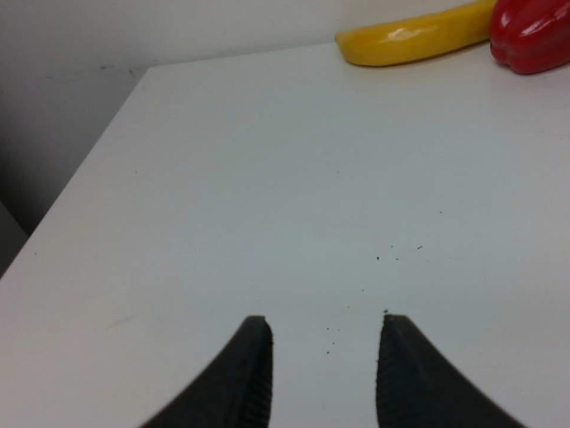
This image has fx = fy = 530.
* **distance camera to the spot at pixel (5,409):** 291 mm
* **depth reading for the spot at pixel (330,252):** 324 mm
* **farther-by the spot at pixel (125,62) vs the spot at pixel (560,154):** 241 mm
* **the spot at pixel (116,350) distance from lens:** 305 mm
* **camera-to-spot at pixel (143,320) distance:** 316 mm
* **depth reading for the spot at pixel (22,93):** 631 mm
